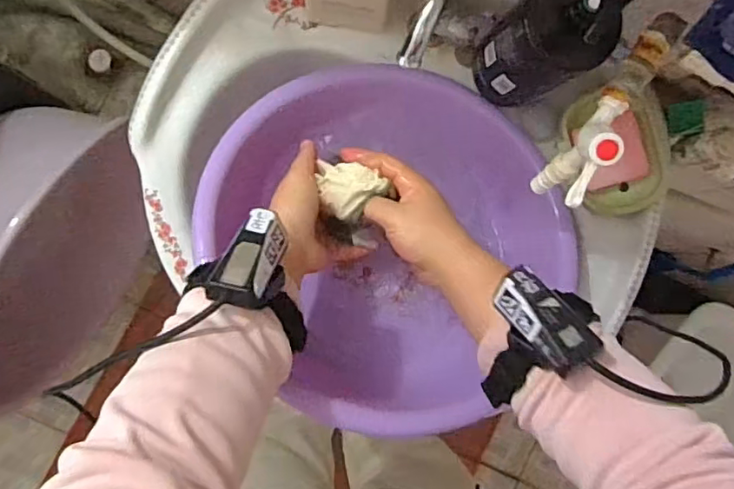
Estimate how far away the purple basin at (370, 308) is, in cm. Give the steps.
Opposite edges: (193, 255), (580, 257)
Physical size: about 37.5 cm
Size in the image = sqrt((580 - 193)^2 + (257 - 255)^2) = 387 px
Focal length: about 580 px
Distance from the camera = focal length * physical size / size in the image = 580 * 37.5 / 387 = 56.2 cm
